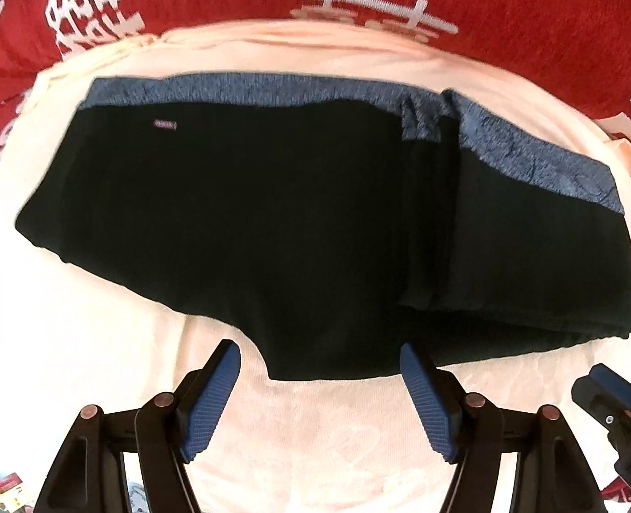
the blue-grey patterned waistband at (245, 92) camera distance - 187 mm
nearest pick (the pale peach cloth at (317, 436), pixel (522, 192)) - pixel (522, 192)
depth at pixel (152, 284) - 153 mm
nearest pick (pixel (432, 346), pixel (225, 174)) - pixel (432, 346)
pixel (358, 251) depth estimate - 143 mm
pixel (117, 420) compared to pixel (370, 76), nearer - pixel (117, 420)
